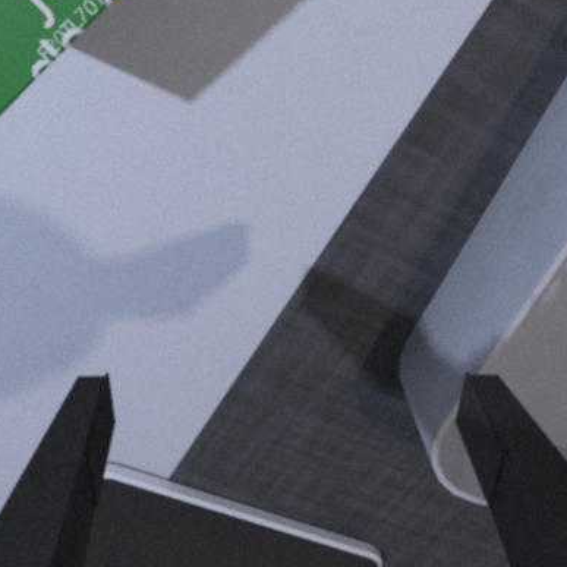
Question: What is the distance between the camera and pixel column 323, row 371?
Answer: 28.0 centimeters

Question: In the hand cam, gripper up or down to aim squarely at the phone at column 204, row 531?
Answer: down

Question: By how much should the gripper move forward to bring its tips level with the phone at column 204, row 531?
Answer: 9.3 centimeters

